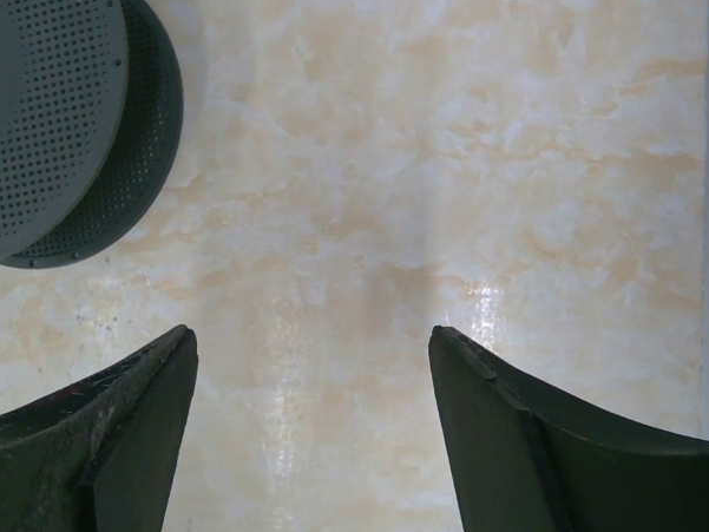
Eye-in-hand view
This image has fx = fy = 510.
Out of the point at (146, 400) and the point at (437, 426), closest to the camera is the point at (146, 400).
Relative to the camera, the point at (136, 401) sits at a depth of 9.7 cm.
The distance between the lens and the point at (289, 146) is 30.0 cm.
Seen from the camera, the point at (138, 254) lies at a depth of 30.8 cm.
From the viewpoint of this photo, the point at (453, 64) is 29.1 cm away.
